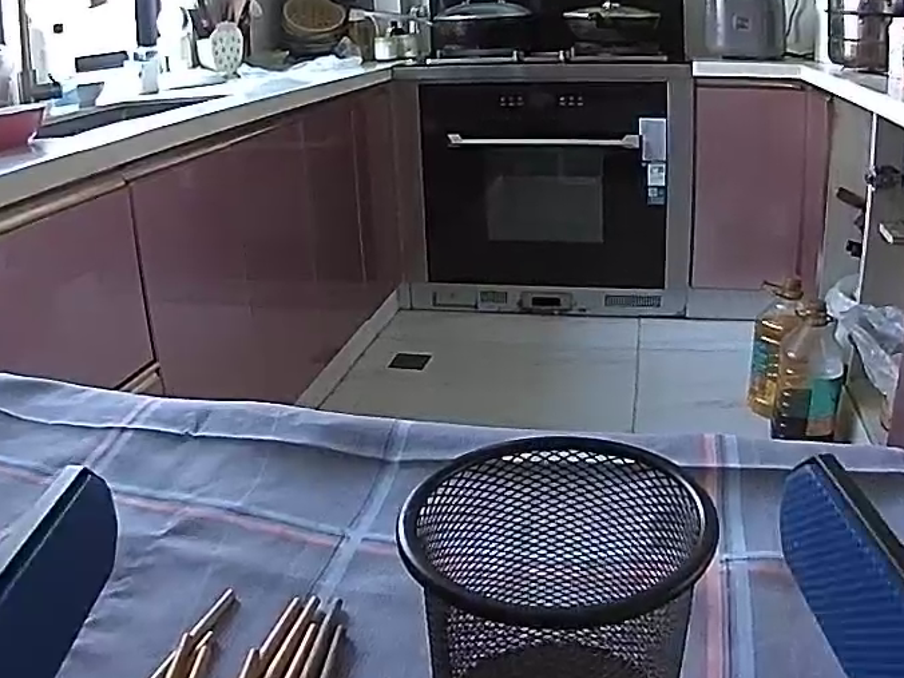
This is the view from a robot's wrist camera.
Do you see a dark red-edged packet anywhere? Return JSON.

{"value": false}

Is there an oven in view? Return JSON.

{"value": true}

